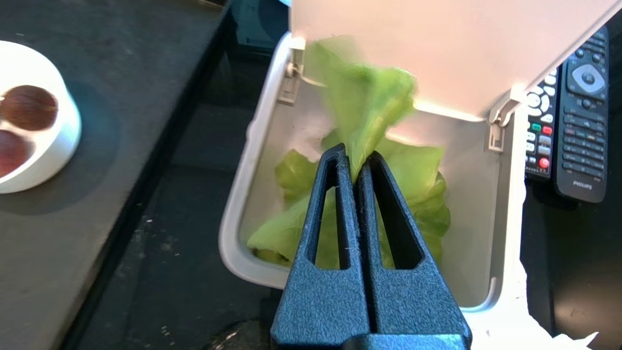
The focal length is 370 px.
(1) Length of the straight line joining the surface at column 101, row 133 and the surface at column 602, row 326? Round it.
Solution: about 45cm
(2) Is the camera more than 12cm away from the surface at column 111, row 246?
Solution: yes
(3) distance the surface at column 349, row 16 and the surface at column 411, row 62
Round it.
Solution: about 5cm
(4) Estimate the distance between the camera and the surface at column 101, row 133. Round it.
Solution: about 32cm
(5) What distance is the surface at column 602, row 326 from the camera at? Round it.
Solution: about 29cm
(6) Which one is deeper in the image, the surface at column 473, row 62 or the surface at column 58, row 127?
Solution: the surface at column 58, row 127
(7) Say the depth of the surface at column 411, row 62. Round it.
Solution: about 21cm
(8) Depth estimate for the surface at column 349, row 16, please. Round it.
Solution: about 20cm
